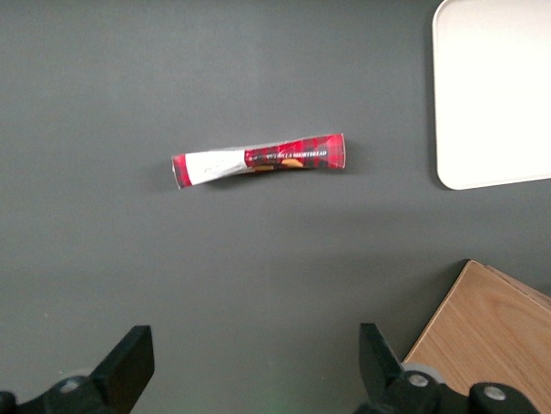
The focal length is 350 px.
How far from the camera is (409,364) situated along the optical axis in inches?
21.67

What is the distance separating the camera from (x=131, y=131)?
52.7cm

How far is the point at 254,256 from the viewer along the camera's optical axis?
0.56 metres

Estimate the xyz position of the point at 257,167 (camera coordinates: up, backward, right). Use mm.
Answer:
(50, -449, -23)

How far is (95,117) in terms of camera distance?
0.52m

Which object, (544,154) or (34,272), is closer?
(544,154)

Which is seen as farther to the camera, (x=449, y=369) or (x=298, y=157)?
(x=449, y=369)

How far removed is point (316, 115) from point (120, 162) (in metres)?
0.30

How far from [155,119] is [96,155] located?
0.351 ft

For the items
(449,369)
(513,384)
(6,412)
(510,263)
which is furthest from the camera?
(510,263)

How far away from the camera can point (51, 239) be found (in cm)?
56.7

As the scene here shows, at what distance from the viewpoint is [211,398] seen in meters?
0.63

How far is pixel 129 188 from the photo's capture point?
54.5cm

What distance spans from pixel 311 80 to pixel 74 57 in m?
0.34

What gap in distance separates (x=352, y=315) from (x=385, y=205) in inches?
7.60

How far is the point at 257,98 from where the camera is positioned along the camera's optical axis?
512mm

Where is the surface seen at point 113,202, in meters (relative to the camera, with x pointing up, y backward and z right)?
(0.006, -0.551, -0.252)

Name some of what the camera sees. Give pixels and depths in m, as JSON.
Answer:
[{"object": "box", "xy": [259, 160], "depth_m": 0.424}, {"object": "tray", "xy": [505, 91], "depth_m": 0.497}]
